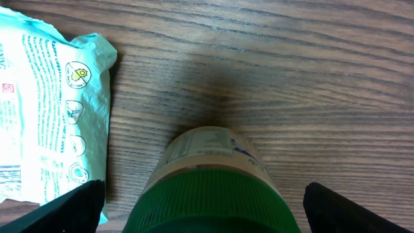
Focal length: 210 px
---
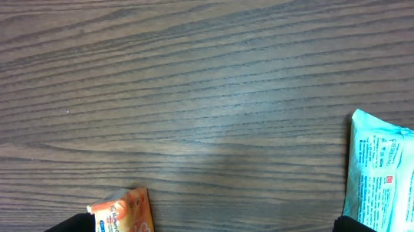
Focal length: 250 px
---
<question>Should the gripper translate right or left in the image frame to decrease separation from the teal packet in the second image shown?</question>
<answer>right</answer>
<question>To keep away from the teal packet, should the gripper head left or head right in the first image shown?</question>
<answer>right</answer>
